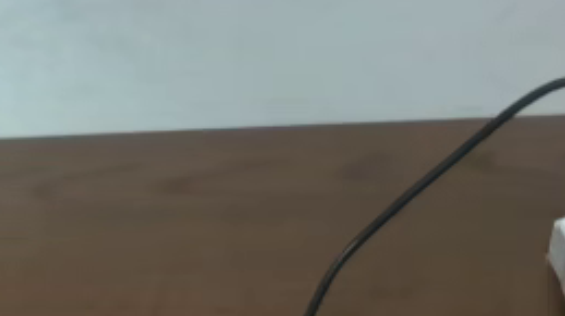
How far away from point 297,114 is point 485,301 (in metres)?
0.274

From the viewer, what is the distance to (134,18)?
0.592 meters

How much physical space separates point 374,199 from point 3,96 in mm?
348

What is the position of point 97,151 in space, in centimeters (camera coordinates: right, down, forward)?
(-16.1, -0.6, 60.5)

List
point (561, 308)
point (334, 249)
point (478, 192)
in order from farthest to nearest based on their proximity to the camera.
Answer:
1. point (478, 192)
2. point (334, 249)
3. point (561, 308)

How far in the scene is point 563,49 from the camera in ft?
1.943

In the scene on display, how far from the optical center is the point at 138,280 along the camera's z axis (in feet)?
1.397

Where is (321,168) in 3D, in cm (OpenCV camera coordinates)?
(2.8, 1.0, 55.2)

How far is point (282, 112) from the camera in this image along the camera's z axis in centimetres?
62.2

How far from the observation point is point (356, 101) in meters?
0.615

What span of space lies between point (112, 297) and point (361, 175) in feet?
0.705

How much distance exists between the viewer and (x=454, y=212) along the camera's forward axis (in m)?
0.485

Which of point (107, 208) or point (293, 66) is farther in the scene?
point (293, 66)

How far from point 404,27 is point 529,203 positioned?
0.587ft

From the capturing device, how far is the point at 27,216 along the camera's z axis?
50.5cm

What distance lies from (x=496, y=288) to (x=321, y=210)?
0.135 meters

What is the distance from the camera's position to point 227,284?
418mm

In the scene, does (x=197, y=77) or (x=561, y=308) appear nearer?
(x=561, y=308)

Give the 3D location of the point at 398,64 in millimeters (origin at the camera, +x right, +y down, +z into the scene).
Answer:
(91, -74, 602)

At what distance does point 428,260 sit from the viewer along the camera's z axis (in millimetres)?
434

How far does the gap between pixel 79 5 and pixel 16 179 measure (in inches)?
6.05

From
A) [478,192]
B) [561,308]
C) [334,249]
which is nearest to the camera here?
[561,308]
